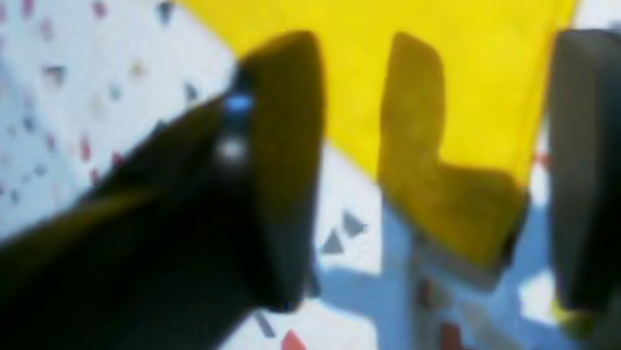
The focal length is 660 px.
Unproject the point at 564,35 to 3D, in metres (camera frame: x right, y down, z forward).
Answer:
(0.040, -0.022, 0.097)

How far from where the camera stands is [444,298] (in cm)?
14.7

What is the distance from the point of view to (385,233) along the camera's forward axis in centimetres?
15.8

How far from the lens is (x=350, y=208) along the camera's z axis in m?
0.166

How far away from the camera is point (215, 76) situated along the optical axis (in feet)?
0.654

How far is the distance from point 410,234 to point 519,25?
0.057 metres

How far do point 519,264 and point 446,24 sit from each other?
0.051 m

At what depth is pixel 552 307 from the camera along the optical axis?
12.5 cm

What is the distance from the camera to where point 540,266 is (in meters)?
0.125

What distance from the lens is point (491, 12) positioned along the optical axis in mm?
119

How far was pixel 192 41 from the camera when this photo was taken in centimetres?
20.4

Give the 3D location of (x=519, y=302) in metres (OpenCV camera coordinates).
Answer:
(0.043, 0.026, 0.131)

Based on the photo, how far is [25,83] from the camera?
31.1 centimetres

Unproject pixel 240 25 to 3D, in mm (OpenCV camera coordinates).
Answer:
(-18, -40, 183)
